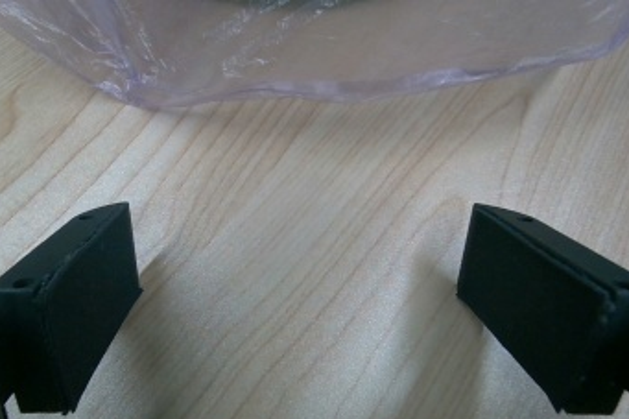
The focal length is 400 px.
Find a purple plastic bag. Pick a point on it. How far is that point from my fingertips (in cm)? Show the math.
Where the fingertips would meet: pixel (301, 248), depth ≈ 11.4 cm
Purple plastic bag: pixel (168, 52), depth ≈ 13.7 cm
Forward = object depth − fingertip depth = 13.7 − 11.4 = 2.3 cm
Right of the fingertips ≈ -4.3 cm
Down from the fingertips ≈ -6.5 cm
Total distance = √(forward² + right² + down²) = √(2.3² + (-4.3)² + (-6.5)²) = 8.1 cm
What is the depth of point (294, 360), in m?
0.093
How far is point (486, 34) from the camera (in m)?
0.142
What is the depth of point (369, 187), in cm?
11.4
